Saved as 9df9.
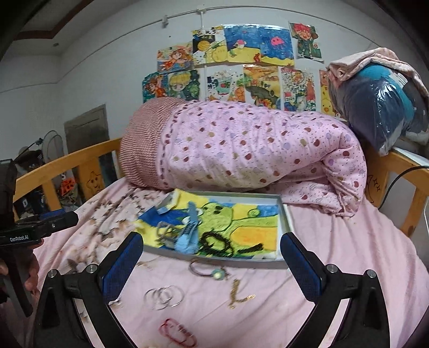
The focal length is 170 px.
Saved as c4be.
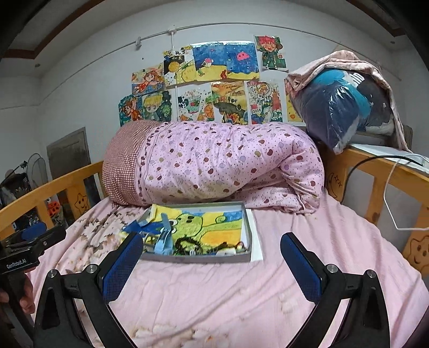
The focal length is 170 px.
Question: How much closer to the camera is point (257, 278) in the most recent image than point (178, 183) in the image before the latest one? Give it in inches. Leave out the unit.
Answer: 10.3

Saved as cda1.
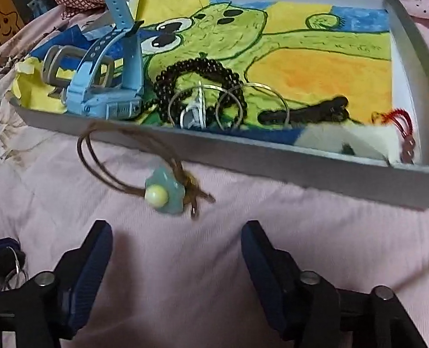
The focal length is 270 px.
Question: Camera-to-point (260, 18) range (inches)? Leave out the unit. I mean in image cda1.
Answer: 9.8

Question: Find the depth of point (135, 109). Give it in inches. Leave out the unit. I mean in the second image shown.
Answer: 46.4

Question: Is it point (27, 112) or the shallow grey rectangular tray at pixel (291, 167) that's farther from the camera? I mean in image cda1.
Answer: point (27, 112)

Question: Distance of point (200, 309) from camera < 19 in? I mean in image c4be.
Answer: yes

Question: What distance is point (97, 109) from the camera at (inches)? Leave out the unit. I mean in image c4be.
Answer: 46.3

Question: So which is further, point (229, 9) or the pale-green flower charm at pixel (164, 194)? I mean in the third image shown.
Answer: point (229, 9)

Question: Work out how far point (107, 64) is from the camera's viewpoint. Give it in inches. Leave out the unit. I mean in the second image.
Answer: 40.0

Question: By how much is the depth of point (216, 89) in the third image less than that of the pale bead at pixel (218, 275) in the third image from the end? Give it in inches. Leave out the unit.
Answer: 3.3

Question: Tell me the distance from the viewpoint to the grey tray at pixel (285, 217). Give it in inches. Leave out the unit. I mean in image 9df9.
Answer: 15.0

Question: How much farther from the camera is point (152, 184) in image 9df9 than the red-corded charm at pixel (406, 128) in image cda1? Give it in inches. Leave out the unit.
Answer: 18.8

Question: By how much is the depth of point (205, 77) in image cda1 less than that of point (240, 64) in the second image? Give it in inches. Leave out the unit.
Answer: 32.2

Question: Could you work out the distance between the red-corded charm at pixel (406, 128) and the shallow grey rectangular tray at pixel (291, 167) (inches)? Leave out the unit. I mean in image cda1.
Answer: 3.6

